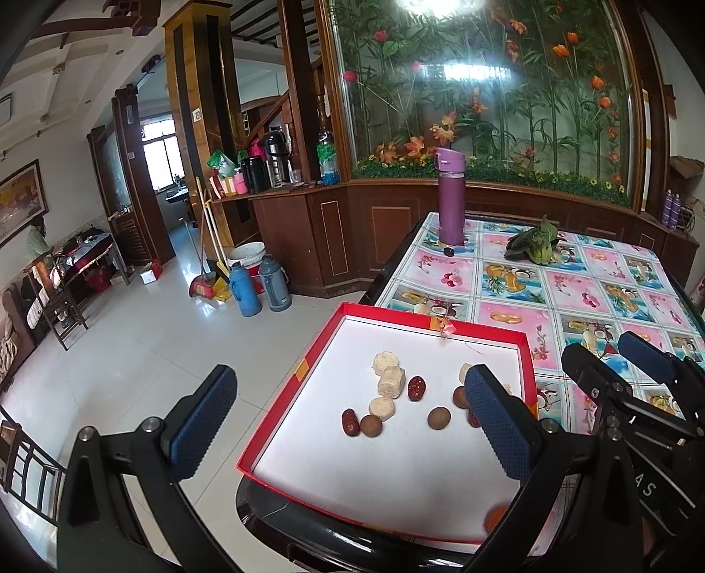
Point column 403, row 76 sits 1066 mm from the camera.
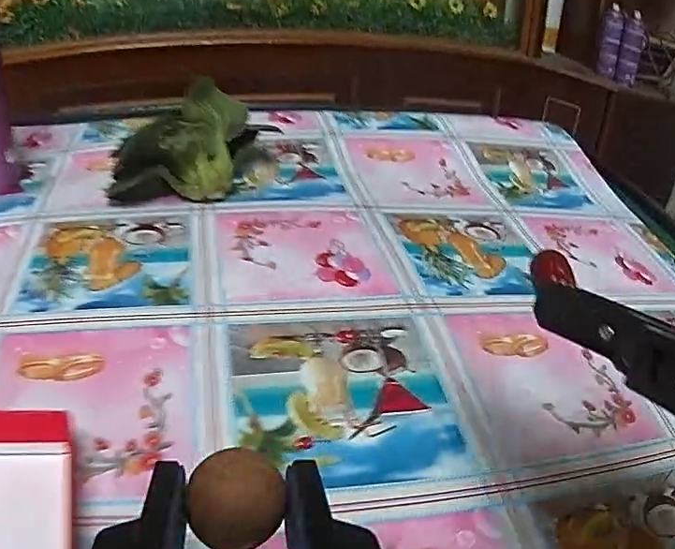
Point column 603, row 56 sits 1434 mm from the camera.
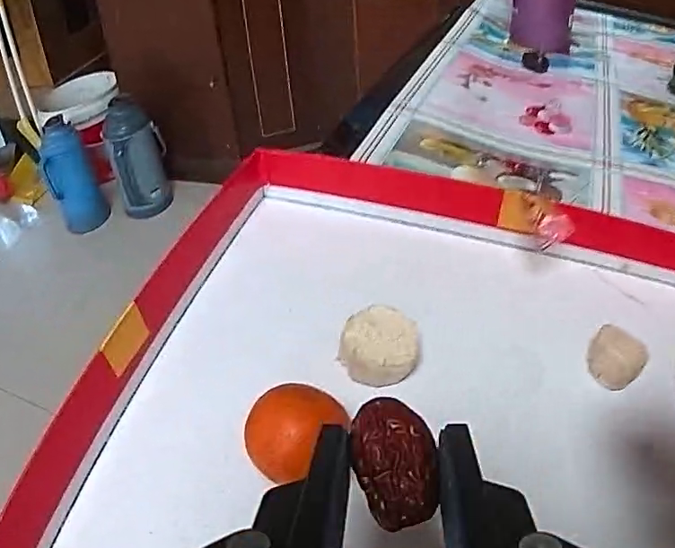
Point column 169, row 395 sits 202 mm from the camera.
